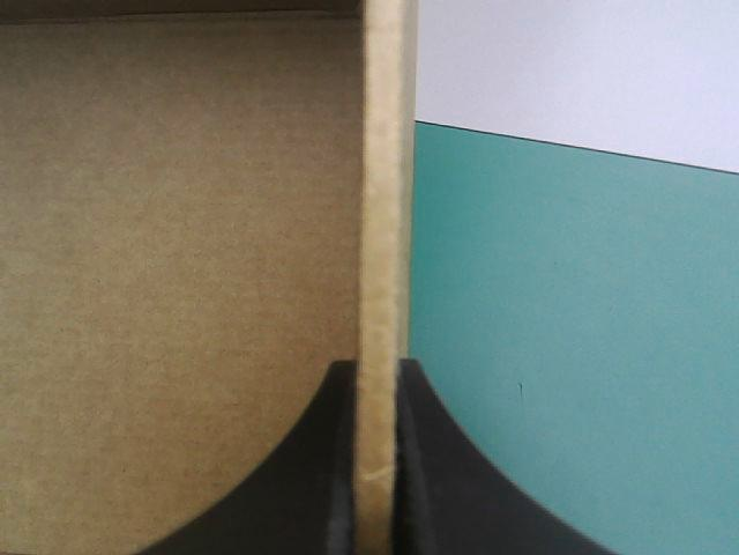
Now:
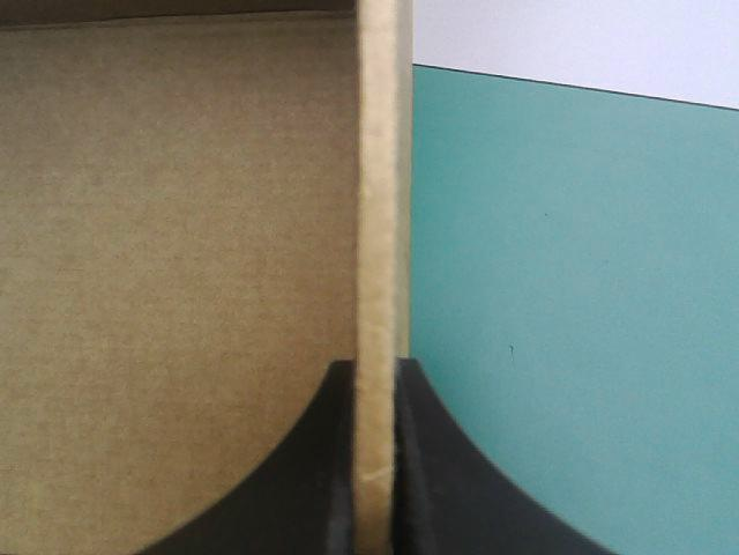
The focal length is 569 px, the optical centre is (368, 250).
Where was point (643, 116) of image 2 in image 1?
[642, 171]
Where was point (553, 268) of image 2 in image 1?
[559, 310]
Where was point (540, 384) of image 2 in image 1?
[547, 418]
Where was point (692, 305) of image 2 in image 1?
[690, 347]
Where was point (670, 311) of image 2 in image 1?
[669, 352]
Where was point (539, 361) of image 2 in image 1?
[546, 397]
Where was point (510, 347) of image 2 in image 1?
[519, 383]
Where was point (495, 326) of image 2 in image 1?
[505, 363]
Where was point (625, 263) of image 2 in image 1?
[626, 306]
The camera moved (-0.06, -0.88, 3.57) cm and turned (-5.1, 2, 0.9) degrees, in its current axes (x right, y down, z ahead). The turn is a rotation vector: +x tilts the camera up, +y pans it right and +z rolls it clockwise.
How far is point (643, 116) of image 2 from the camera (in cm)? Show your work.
Same point in image 1: (642, 171)
Lens distortion: small
Corrected for the turn = (642, 171) rotated by (5.1, -2, -0.9) degrees = (621, 116)
Disparity in x = 621 - 643 = -22 px
Pixels from centre = 621 - 368 = 253 px
Depth = (focal length * move right - pixels from centre * move ahead) / disparity = (569 * (-0.06) - 253 * 3.57) / (-22) = (-34.14 - 903.21) / (-22) = -937.35 / (-22) = 42.6 cm
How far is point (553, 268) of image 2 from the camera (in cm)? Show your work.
Same point in image 1: (559, 310)
Lens distortion: small
Corrected for the turn = (559, 310) rotated by (5.1, -2, -0.9) degrees = (537, 256)
Disparity in x = 537 - 553 = -16 px
Pixels from centre = 537 - 368 = 169 px
Depth = (focal length * move right - pixels from centre * move ahead) / disparity = (569 * (-0.06) - 169 * 3.57) / (-16) = (-34.14 - 603.33) / (-16) = -637.47 / (-16) = 39.8 cm
